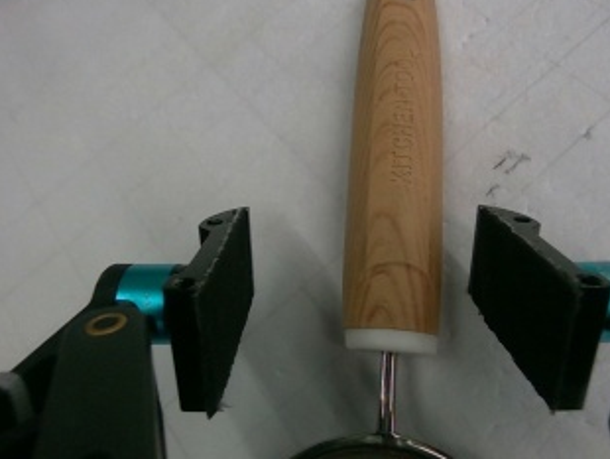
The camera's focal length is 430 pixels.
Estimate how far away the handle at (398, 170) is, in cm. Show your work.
Physical size ~ 2.2 cm
Opposite edges: (349, 170), (441, 170)
Size in the image = 441 - 349 = 92 px
Distance from the camera = focal length * physical size / size in the image = 430 * 2.2 / 92 = 10.3 cm
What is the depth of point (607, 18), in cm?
12.2
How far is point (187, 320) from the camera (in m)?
0.064
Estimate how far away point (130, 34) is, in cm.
15.5
